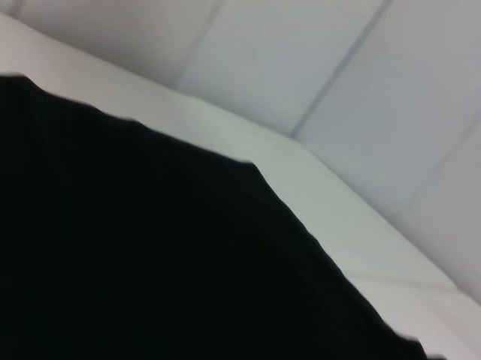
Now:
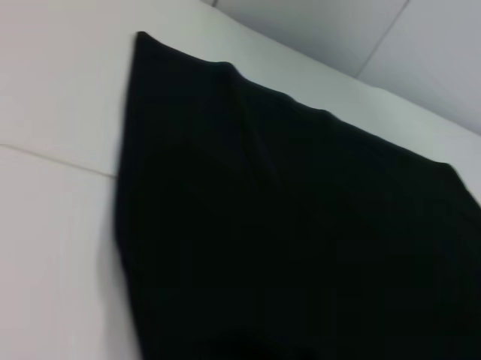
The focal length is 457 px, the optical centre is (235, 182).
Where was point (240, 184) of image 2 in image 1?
[29, 198]
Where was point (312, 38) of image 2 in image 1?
[123, 49]
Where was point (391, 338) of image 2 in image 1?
[180, 322]
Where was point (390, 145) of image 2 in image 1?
[198, 149]
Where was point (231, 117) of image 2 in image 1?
[23, 130]
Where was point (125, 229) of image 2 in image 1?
out of view
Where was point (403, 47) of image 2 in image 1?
[211, 59]
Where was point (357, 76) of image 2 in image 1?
[173, 86]
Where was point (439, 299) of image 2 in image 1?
[230, 281]
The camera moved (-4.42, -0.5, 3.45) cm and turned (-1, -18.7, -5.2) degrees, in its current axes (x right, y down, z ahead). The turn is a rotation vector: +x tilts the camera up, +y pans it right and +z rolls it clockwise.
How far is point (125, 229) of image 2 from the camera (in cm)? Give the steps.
Match in image 1: out of view, so can't triangulate
Estimated depth ≈ 28.6 cm
